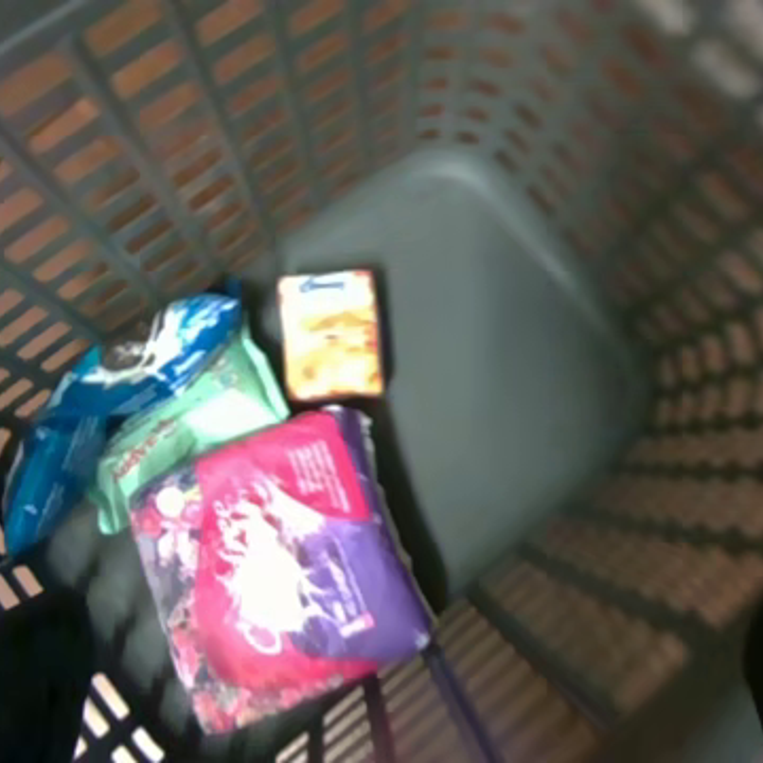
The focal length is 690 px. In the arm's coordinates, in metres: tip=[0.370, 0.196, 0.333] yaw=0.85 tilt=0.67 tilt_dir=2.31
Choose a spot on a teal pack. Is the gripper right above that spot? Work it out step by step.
Teal pack: pixel (229, 403)
Where the gripper would land: (365, 555)
Error right in the image ~ -0.075 m
Error up in the image ~ 0.078 m
Image right, in the arm's axes = (cos(yaw), sin(yaw)) = (cos(0.85), sin(0.85)) = (0.660, 0.751)
Image up, in the arm's axes = (-sin(yaw), cos(yaw)) = (-0.751, 0.660)
Move = error right * image right + error up * image up = -0.075 * (0.660, 0.751) + 0.078 * (-0.751, 0.660) = (-0.108, -0.005) m
Goal = tip + move = (0.370, 0.196) + (-0.108, -0.005) = (0.262, 0.191) m
Length of the move = sqrt((-0.108)**2 + (-0.005)**2) = 0.108 m
Lined up (within 0.02 m)? 0.108 >= 0.02, so no
